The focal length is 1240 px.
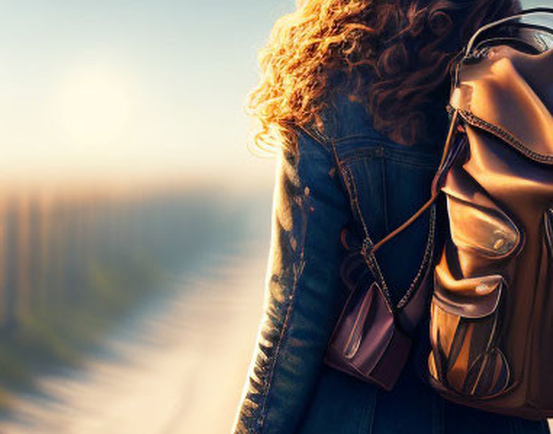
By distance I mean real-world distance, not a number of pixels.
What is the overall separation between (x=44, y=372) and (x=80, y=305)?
12.8 ft

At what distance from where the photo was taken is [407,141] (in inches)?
81.3

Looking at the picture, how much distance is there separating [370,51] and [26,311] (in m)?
10.8

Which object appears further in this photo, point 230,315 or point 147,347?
point 230,315

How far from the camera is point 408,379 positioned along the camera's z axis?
2085 millimetres

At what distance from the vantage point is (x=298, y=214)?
6.84 ft

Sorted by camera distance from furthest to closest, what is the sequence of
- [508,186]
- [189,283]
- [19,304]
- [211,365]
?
[189,283] → [19,304] → [211,365] → [508,186]

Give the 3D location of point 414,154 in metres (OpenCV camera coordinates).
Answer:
(0.23, -0.10, 2.07)

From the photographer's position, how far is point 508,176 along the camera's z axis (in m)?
1.84

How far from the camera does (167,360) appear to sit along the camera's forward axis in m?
11.0

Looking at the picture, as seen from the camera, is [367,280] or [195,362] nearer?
[367,280]

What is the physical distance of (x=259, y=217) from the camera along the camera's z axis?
41.9 metres

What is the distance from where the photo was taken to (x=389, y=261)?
2066mm

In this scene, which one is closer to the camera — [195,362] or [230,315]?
[195,362]

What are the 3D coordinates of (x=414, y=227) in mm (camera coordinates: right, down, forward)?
(230, 17, 2070)

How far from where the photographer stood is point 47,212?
46.9 feet

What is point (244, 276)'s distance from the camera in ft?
65.7

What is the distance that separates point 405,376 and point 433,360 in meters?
0.18

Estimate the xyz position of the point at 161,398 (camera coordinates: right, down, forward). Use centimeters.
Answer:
(-85, 135, 922)

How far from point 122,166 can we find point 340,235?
250ft

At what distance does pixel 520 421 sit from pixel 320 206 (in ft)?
1.65

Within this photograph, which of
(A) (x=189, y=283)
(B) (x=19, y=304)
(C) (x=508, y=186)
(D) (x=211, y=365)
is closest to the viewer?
(C) (x=508, y=186)

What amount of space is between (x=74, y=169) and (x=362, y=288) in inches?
2875
